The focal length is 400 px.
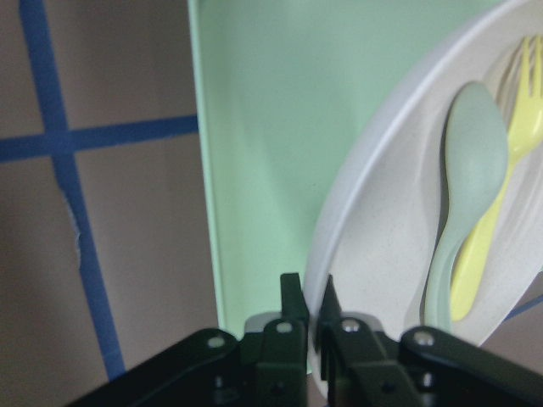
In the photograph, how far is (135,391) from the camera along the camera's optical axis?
87mm

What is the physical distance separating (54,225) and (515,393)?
19.3 cm

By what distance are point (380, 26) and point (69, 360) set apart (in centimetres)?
26.0

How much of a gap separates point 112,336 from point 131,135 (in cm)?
11.1

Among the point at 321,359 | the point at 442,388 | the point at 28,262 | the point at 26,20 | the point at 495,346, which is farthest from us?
the point at 495,346

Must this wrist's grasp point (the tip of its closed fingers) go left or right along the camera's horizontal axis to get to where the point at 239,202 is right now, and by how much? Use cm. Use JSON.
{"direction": "left", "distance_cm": 3.4}

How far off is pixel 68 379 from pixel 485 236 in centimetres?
23.3

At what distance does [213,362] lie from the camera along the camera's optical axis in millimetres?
100

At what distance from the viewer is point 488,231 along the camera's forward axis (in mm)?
204

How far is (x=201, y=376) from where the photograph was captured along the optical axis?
0.320ft

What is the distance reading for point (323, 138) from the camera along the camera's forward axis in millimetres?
245

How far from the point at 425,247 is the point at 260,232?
0.316 feet

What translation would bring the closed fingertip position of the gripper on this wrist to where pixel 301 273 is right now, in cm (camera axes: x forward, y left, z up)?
(10.5, -0.4, -0.9)

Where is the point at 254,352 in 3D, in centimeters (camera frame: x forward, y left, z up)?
(10.2, 0.6, -3.9)

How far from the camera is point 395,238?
17.8 centimetres

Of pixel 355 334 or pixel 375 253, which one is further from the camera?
pixel 375 253

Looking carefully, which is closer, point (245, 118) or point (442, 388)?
point (442, 388)

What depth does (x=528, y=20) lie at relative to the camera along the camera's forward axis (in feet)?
0.492

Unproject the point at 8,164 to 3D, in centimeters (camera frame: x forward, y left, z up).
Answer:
(17.6, 12.0, 1.7)

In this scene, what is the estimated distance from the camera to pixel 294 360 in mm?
94

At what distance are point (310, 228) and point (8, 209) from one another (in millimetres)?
164

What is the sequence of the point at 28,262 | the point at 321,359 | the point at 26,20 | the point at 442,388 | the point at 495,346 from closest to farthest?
the point at 442,388 < the point at 321,359 < the point at 26,20 < the point at 28,262 < the point at 495,346

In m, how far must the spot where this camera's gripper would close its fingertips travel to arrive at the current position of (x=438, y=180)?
0.079

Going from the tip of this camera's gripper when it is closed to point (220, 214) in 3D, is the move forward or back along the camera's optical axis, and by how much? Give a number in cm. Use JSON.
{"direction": "forward", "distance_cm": 6.9}

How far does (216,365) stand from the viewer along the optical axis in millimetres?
101

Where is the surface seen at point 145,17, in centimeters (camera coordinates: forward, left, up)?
(18.4, 6.2, 8.6)

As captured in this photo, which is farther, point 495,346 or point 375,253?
point 495,346
